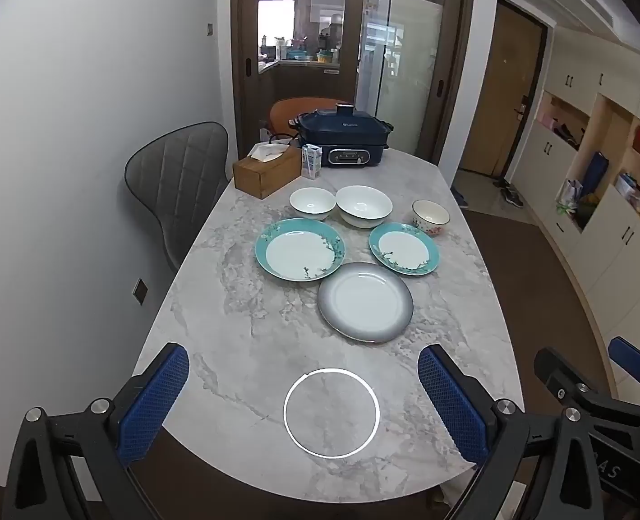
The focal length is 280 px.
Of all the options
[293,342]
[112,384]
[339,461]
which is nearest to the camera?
[339,461]

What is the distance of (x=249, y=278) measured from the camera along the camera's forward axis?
0.602 m

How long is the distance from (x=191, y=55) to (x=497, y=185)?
3389 mm

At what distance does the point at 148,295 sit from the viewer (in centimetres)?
111.0

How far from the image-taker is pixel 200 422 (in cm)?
37.3

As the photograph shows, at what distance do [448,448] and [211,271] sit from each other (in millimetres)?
613

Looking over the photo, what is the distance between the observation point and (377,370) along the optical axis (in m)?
0.474

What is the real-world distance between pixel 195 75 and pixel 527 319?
2576mm

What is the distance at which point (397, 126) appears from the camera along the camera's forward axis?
2.022 meters

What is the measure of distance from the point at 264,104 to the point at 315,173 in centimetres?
131.6

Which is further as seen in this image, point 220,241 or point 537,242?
point 537,242

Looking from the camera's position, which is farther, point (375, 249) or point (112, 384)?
point (112, 384)

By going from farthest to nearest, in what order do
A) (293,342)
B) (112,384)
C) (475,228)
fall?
1. (475,228)
2. (112,384)
3. (293,342)

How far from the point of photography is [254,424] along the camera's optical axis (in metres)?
0.387

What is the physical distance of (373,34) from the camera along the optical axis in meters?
1.476

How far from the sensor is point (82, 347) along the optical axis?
649mm

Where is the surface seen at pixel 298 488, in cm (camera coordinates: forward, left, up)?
(31.9, 2.7, -34.8)

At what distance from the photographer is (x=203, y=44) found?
3.824 feet

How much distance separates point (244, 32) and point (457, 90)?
154.7cm

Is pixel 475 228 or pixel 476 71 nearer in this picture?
pixel 476 71

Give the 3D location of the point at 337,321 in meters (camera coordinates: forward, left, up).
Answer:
(0.528, -0.034, -0.118)

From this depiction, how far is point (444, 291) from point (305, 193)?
1.462 ft

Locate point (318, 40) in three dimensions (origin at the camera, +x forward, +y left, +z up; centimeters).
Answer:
(149.2, -1.9, 151.9)
